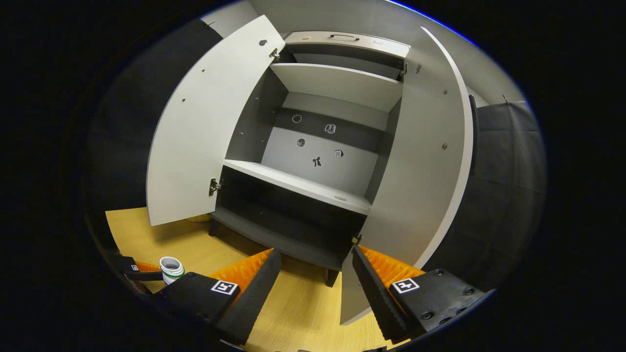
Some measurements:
Compare the depth of the spot at pixel (x=410, y=121) and the spot at pixel (x=377, y=200); which is closer to the camera?

The spot at pixel (x=410, y=121)

Find the depth of the spot at pixel (x=372, y=240). Round it. Spell it out.

Eleven inches

I'd like the distance from the camera to the spot at pixel (x=372, y=184). Round it. Spell it out.

Twenty-one inches

Find the distance between the spot at pixel (x=304, y=247) and the spot at pixel (x=372, y=184). Round it. Spell it out.

Fourteen inches

Depth-wise, which is further back, the spot at pixel (x=234, y=79) or the spot at pixel (x=304, y=247)?

The spot at pixel (x=304, y=247)

Where along the depth axis is the spot at pixel (x=324, y=189), counting from the camera? Round it. Spell it out.

Twenty inches

